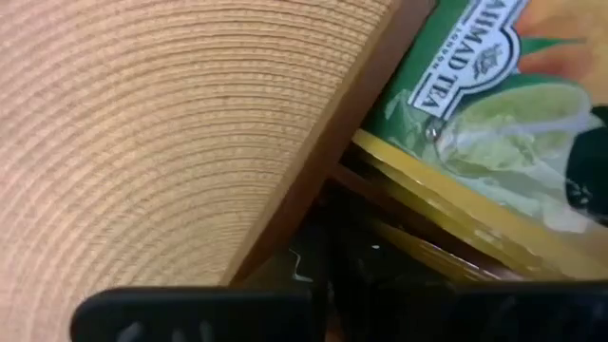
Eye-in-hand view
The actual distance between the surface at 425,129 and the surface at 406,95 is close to 1.1 cm.
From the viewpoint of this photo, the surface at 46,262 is 11.6 cm away.
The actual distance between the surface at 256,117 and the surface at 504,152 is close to 7.8 cm.
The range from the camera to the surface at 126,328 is 3.4 cm.
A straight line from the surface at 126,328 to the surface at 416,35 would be 9.0 cm long.
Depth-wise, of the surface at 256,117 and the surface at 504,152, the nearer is the surface at 504,152.
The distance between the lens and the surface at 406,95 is 8.6 cm.
